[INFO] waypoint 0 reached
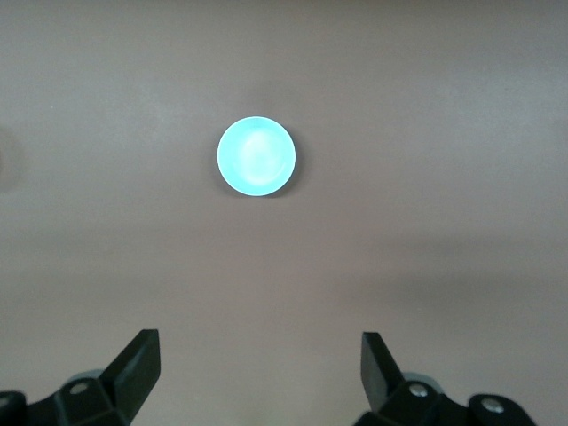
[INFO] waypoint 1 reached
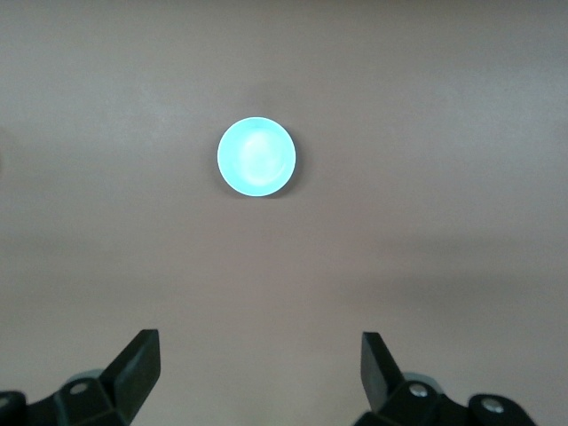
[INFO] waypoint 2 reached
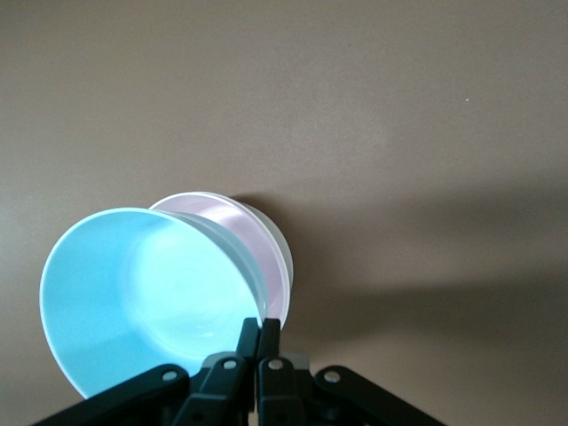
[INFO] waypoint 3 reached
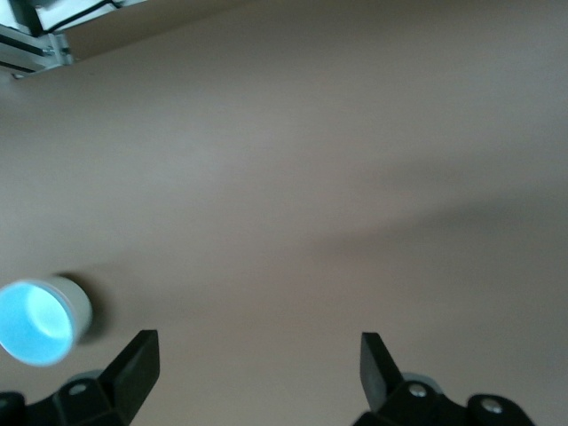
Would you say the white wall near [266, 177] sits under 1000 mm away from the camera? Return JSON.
{"result": true}
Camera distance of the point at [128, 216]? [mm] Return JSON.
{"result_mm": 475}
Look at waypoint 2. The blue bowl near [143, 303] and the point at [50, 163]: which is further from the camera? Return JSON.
{"result": "point at [50, 163]"}
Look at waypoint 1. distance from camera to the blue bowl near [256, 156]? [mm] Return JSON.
{"result_mm": 559}
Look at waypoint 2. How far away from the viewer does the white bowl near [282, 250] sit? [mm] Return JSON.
{"result_mm": 234}
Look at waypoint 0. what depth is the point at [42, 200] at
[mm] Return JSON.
{"result_mm": 589}
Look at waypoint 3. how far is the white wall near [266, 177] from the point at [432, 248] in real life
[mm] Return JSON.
{"result_mm": 231}
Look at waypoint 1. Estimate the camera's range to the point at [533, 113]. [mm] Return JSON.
{"result_mm": 539}
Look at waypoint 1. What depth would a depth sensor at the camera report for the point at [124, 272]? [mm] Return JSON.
{"result_mm": 606}
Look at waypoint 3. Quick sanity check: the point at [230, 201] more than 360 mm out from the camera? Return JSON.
{"result": true}
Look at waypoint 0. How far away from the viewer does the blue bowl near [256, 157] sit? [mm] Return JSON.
{"result_mm": 559}
